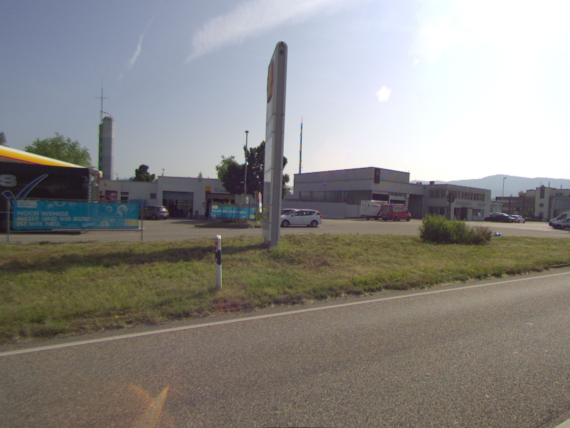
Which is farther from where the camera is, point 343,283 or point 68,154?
point 68,154

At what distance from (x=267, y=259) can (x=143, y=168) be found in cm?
6582

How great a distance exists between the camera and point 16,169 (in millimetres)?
21168

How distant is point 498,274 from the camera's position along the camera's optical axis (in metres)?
9.57

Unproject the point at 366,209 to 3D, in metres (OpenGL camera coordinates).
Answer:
(12.30, 0.60, -52.69)

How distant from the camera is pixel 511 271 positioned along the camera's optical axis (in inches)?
393

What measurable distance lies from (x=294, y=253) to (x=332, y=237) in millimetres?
5964

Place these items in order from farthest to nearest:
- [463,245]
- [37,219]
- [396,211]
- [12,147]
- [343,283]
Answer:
[396,211] → [12,147] → [463,245] → [37,219] → [343,283]

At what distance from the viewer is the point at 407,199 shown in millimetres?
72162

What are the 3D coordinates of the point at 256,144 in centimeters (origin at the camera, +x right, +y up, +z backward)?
(-339, 804, -4255)

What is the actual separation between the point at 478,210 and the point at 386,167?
2599 cm

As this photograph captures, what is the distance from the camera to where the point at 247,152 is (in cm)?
4140

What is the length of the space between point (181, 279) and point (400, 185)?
207 ft

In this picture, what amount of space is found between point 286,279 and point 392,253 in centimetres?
556

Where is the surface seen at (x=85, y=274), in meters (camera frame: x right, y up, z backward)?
(-4.00, -1.16, -7.18)

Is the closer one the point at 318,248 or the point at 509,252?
the point at 318,248

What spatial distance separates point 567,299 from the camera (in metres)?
6.66

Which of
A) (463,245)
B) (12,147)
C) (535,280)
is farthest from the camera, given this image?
(12,147)

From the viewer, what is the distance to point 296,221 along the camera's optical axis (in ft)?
101

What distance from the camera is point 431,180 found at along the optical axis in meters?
69.1

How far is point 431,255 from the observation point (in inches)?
458

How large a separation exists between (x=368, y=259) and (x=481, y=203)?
7435 cm

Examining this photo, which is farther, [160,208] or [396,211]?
[396,211]
